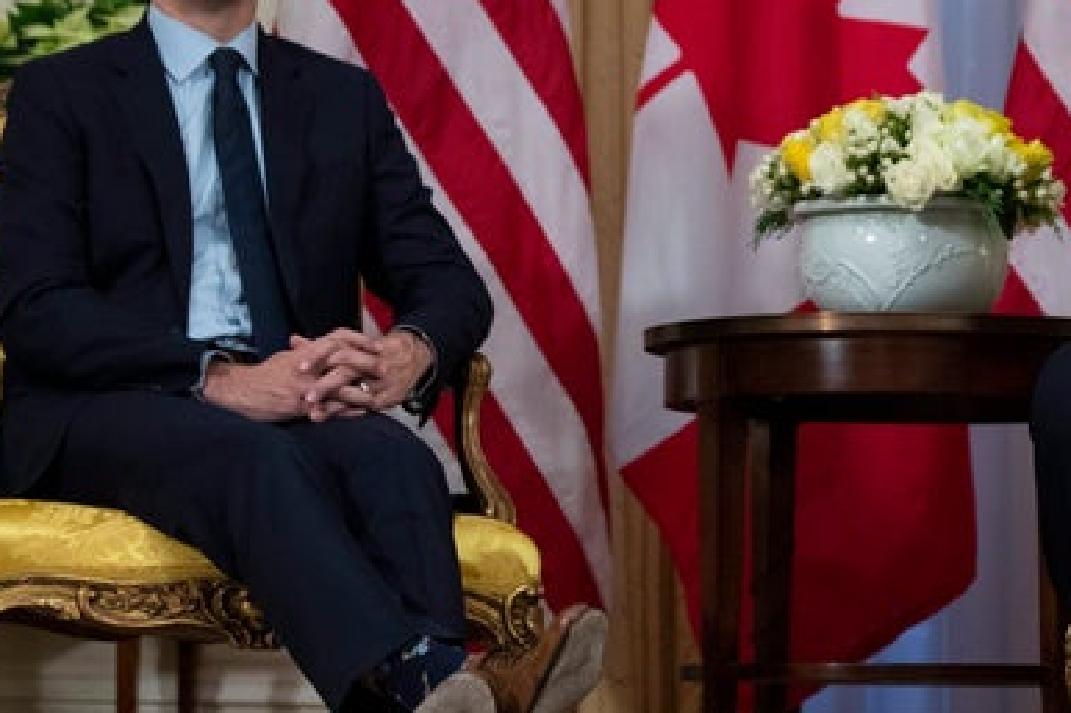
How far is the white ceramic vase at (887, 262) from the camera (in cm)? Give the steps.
Opposite edges: (794, 254), (1008, 254)
Actual size: about 32.8 cm
Size in the image = 1008 - 794 = 214 px
Focal length: about 2780 px
Distance from the camera = focal length * actual size / size in the image = 2780 * 32.8 / 214 = 426.1 cm
